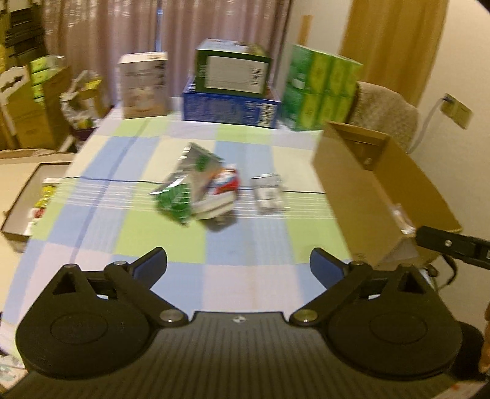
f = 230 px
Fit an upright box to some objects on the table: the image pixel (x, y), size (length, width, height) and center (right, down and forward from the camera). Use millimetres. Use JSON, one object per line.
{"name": "clear plastic packet", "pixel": [268, 191], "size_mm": [72, 67, 30], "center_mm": [52, -15, 455]}

